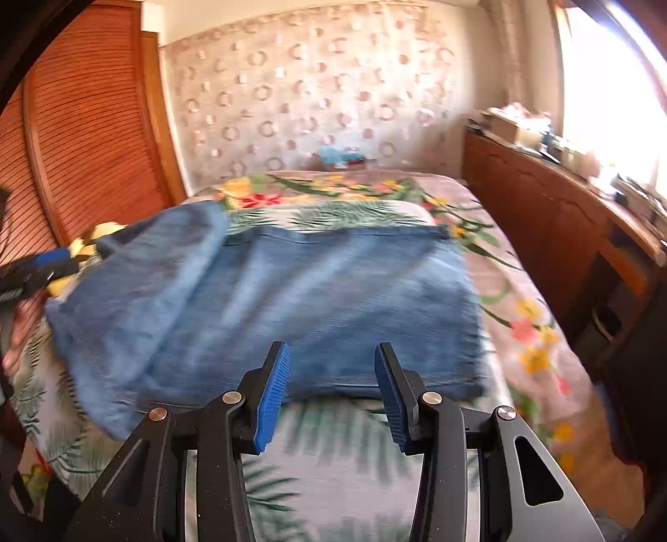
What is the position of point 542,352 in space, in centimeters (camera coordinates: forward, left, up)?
(41.5, -45.7, -14.3)

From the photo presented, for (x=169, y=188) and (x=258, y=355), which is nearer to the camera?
(x=258, y=355)

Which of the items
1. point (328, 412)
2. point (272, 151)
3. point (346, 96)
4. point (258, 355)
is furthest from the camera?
point (272, 151)

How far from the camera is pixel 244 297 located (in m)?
0.254

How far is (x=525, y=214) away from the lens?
1.038 meters

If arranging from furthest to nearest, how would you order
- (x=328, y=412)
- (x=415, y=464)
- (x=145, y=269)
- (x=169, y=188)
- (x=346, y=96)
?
1. (x=346, y=96)
2. (x=169, y=188)
3. (x=145, y=269)
4. (x=328, y=412)
5. (x=415, y=464)

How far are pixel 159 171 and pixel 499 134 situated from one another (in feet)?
6.392

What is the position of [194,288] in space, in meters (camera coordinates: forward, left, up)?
(0.269, 0.157, -0.003)

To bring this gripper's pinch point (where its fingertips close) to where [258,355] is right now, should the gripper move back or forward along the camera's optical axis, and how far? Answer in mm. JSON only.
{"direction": "forward", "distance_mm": 77}

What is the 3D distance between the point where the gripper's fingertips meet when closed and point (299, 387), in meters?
0.069

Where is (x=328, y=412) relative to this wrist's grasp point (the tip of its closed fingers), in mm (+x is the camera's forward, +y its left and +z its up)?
(43, 4, -54)

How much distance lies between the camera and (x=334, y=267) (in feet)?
0.894

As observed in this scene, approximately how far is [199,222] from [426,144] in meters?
1.834

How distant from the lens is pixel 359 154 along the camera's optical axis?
173.0 centimetres

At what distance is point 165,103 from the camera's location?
1380mm

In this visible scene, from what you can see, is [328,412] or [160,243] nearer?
[328,412]

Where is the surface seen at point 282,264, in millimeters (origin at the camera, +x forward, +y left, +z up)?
(284, 54, 23)

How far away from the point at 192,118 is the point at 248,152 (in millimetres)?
602

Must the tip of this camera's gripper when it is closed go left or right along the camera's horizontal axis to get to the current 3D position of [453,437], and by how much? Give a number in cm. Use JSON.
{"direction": "right", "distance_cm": 3.3}

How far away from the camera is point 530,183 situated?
943mm

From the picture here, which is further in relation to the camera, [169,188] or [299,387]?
[169,188]

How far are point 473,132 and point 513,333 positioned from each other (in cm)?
164.6

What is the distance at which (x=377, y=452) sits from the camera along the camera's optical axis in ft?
0.485

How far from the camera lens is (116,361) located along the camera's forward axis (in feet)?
0.582

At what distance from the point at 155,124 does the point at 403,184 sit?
132.5 cm

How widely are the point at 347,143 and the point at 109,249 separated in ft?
5.847

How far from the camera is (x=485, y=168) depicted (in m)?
1.349
